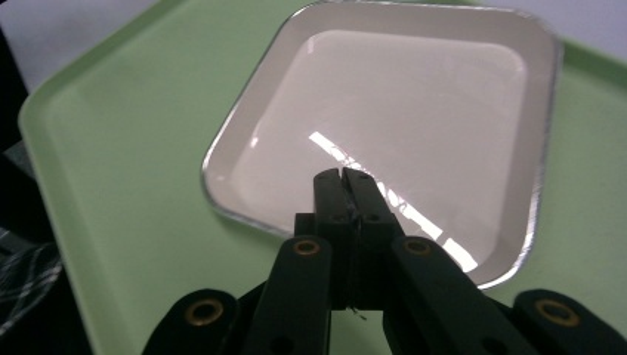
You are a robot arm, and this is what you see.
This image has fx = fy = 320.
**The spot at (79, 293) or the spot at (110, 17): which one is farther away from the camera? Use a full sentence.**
Between the spot at (110, 17) and the spot at (79, 293), the one that lies farther from the camera is the spot at (110, 17).

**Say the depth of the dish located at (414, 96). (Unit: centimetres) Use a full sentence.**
Along the camera's viewing axis, the dish located at (414, 96) is 18.0 centimetres out.

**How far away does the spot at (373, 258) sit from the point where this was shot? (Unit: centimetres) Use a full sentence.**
Seen from the camera, the spot at (373, 258) lies at a depth of 7.6 centimetres.

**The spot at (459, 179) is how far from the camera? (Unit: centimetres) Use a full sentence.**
Looking through the camera, the spot at (459, 179) is about 15.4 centimetres away.

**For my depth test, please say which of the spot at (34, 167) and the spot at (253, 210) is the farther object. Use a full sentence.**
Of the spot at (34, 167) and the spot at (253, 210), the one sitting further away is the spot at (34, 167).

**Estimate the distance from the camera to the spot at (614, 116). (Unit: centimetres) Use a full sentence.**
From where the picture was taken, the spot at (614, 116) is about 14.9 centimetres away.

